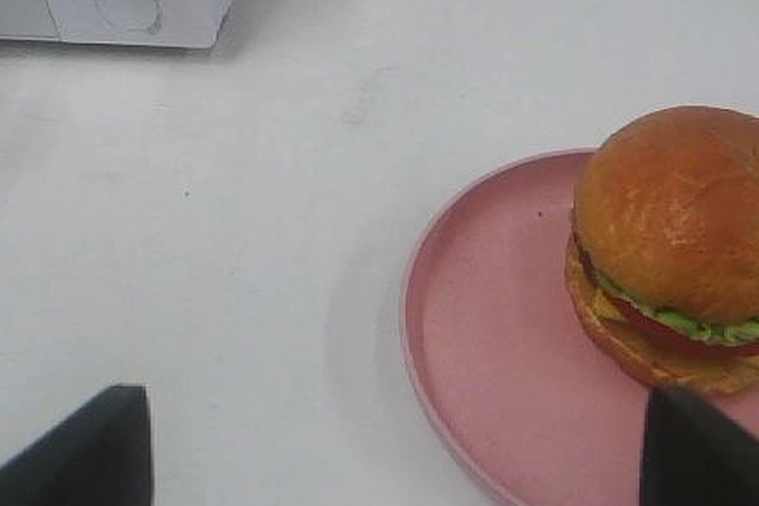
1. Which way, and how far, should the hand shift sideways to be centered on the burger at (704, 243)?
Compared with the fingertips, the burger at (704, 243) sits off to the side by 12.1 centimeters right.
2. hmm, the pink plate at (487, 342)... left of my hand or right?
To center on the pink plate at (487, 342), the arm must translate right.
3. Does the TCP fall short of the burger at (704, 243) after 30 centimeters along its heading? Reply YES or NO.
NO
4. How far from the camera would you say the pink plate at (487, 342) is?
The camera depth at the pink plate at (487, 342) is 40.3 centimeters.
